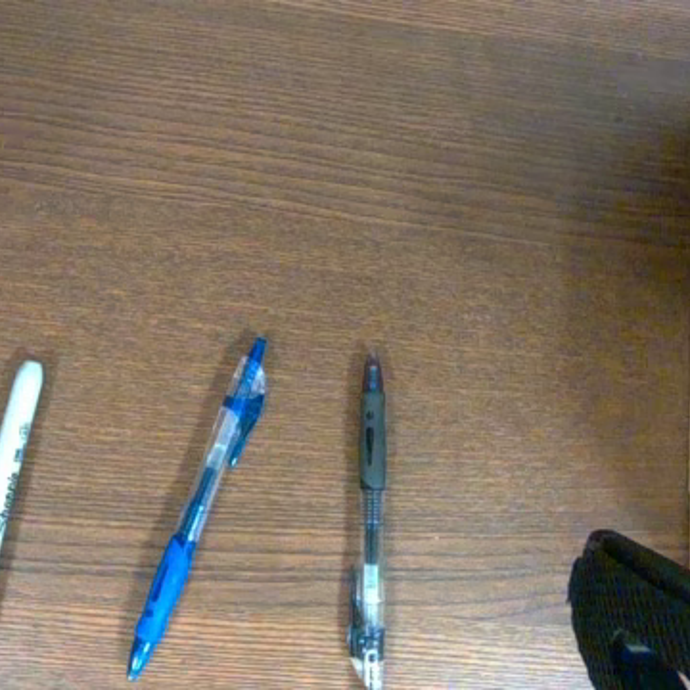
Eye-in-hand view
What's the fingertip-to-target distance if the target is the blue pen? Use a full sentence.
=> The gap from the gripper tips to the blue pen is around 16.5 centimetres.
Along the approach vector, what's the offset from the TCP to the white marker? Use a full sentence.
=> The forward distance from the fingertips along the gripper's pointing direction to the white marker is 12.4 centimetres.
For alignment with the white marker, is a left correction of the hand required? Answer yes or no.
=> Yes
